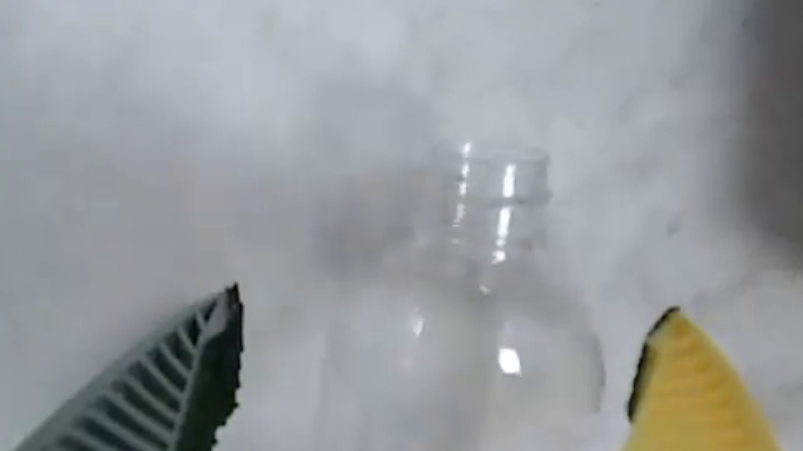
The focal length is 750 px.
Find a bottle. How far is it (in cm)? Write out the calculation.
Position in the image: (463, 366)
Edge pixels: (325, 367), (601, 384)
Size in pixels = √((601 − 325)² + (384 − 367)²) = 277 px
Physical size ≈ 5.0 cm
Distance from the camera = focal length × physical size / size in pixels = 750 × 5.0 / 277 = 13.5 cm
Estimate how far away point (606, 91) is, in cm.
13.1
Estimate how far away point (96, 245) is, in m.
0.14
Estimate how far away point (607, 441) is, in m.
0.14
